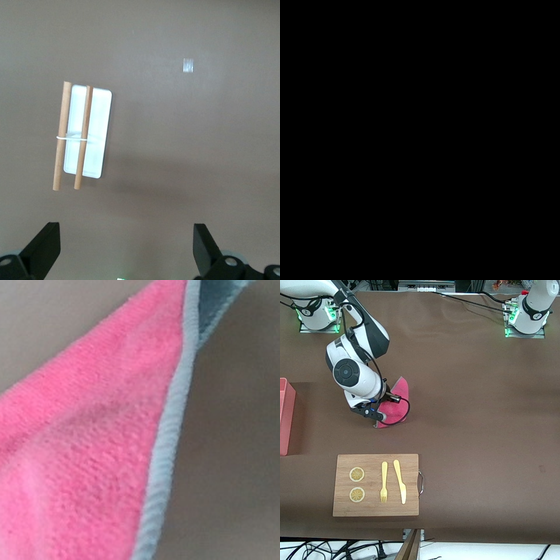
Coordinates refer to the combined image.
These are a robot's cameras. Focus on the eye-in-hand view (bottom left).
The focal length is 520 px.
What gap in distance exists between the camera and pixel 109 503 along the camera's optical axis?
0.434 feet

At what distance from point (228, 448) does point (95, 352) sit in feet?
0.32

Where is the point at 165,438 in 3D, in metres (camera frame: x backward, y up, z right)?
(-0.140, -0.005, 0.007)

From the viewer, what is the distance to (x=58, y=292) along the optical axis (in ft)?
0.81

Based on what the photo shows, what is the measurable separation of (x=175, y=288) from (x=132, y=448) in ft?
0.30

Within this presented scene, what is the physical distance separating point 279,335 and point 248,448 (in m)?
0.06

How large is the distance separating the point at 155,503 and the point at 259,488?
0.16m

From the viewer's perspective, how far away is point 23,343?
0.26 m

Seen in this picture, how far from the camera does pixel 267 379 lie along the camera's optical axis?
0.847 ft

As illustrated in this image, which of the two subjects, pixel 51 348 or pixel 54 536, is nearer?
pixel 54 536

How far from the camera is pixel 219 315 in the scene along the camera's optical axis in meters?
0.24

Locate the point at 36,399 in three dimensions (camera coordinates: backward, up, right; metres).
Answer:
(-0.209, 0.008, -0.042)

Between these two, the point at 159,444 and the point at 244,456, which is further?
the point at 244,456

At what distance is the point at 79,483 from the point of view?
14.0 centimetres

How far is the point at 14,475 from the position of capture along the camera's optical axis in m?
0.18

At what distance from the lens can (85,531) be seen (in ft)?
0.43

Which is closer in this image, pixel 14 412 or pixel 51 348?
pixel 14 412
